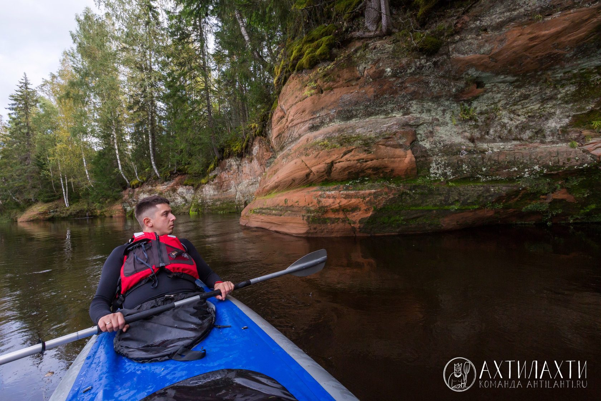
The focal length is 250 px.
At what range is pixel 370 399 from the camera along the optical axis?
1.71 meters

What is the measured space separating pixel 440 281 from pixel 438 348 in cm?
156

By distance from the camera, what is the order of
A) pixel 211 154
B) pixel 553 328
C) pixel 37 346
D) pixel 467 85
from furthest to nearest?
pixel 211 154 > pixel 467 85 > pixel 553 328 > pixel 37 346

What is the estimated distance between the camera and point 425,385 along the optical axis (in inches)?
70.2

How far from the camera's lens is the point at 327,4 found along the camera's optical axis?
859 centimetres

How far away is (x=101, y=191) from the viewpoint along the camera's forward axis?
2403 centimetres

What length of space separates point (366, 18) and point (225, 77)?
420 inches

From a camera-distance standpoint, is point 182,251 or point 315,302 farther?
point 315,302

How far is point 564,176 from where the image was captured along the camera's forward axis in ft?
18.5

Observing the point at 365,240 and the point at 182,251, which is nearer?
the point at 182,251

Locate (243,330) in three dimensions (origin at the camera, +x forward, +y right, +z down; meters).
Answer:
(1.89, -0.43, 0.97)

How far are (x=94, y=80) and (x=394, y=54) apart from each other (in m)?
24.1

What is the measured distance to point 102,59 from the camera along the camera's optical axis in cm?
1877

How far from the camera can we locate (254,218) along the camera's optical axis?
9336mm

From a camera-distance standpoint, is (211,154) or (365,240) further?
(211,154)

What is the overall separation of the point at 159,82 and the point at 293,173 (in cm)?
1704

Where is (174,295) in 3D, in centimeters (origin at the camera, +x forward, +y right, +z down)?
(216, -108, 81)

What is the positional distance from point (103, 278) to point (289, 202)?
564cm

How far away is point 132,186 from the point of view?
23250 millimetres

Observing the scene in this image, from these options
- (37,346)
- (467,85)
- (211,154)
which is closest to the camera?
(37,346)

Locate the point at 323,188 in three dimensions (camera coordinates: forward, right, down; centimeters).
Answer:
(688, 62, -32)

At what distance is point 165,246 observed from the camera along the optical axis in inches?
91.5

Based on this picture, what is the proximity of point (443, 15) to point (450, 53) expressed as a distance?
1129 millimetres
